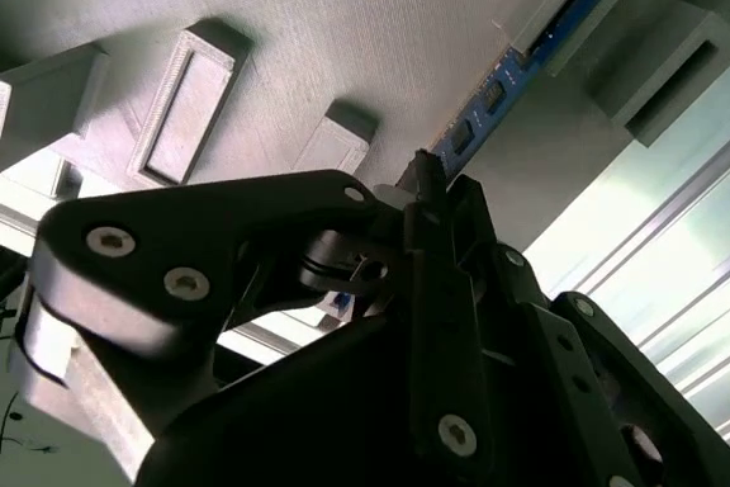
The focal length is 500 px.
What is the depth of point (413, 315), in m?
0.087
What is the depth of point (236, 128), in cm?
17.2
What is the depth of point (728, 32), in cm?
12.5
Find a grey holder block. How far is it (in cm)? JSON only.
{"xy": [691, 46], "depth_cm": 12.8}
